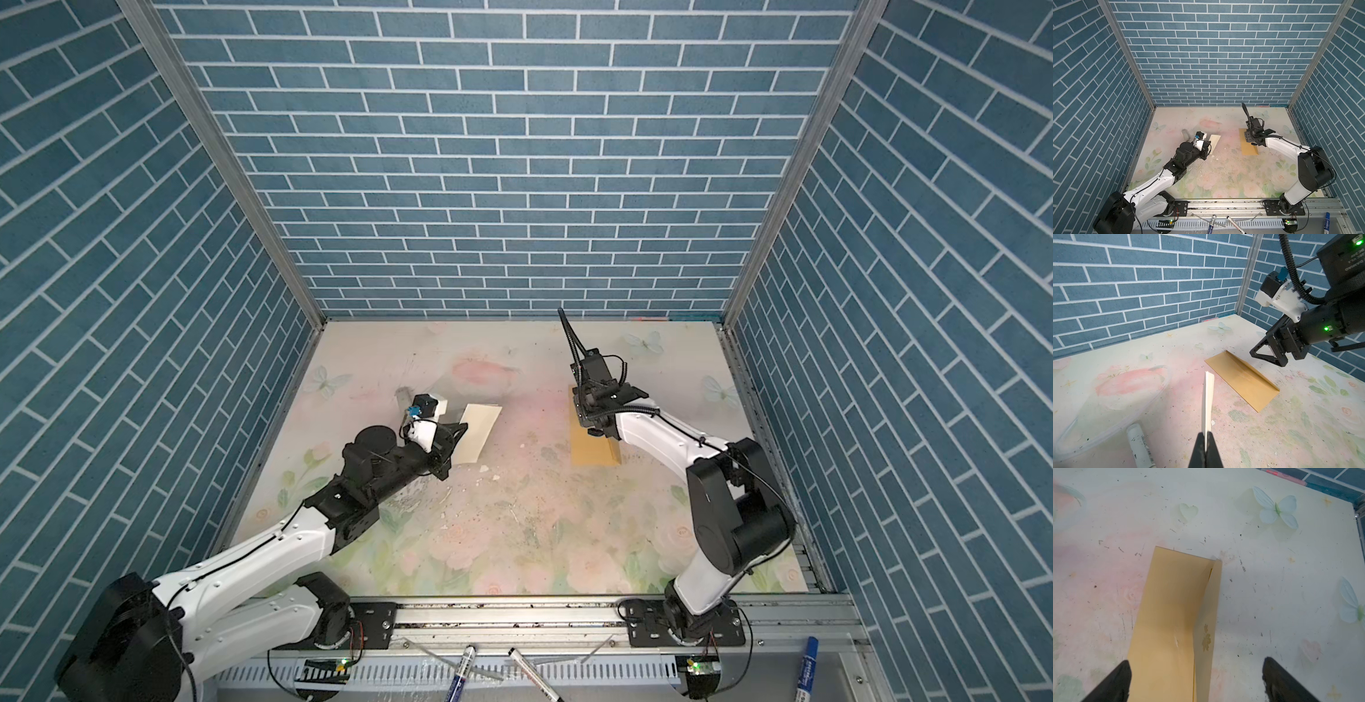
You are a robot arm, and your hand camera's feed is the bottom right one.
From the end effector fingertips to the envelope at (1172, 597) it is 13.6 centimetres.
